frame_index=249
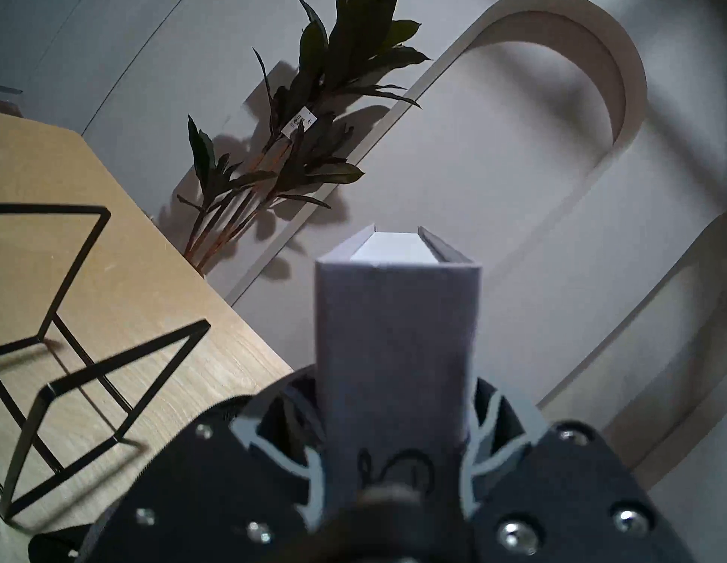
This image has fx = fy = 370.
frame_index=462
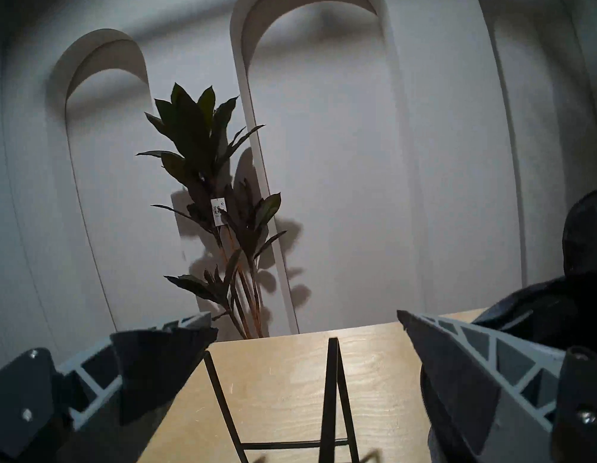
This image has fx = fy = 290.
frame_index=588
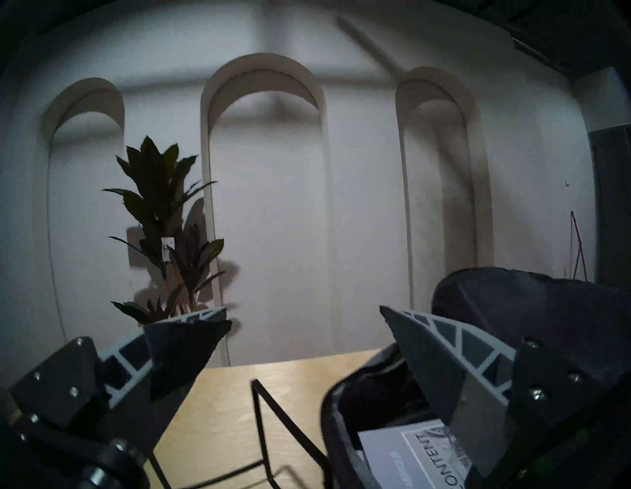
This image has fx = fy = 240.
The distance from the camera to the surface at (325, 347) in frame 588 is 173 cm.
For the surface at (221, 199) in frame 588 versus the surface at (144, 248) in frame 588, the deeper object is the surface at (221, 199) in frame 588.
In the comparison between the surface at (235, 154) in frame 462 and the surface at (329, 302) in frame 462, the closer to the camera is the surface at (235, 154) in frame 462.
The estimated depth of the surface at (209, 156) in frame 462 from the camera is 129 cm.
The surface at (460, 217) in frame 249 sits 159 cm from the camera.
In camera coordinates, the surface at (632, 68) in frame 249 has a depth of 126 cm.
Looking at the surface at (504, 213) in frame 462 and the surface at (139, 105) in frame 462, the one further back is the surface at (139, 105) in frame 462.
